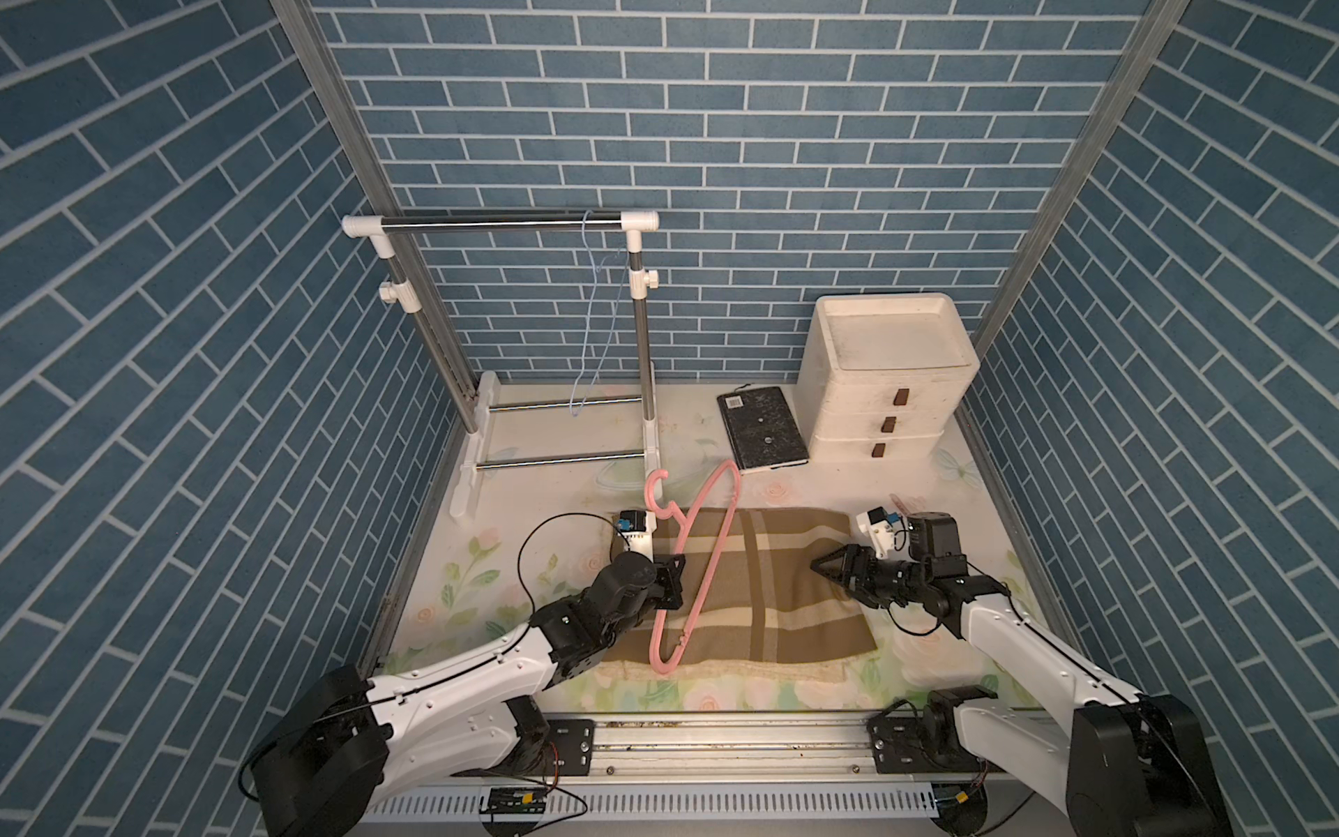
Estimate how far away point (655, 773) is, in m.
0.739
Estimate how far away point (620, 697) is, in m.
0.798
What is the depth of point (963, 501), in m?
1.041
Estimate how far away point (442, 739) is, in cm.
54.2
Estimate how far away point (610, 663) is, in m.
0.807
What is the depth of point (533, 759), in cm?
67.2
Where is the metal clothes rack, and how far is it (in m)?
(478, 403), 1.142 m
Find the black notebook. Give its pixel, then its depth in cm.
(763, 432), 111.2 cm
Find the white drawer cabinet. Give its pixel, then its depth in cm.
(879, 376), 90.7 cm
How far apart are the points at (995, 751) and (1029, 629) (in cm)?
15.6
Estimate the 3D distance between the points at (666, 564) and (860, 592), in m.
0.295
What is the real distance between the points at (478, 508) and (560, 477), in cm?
16.6
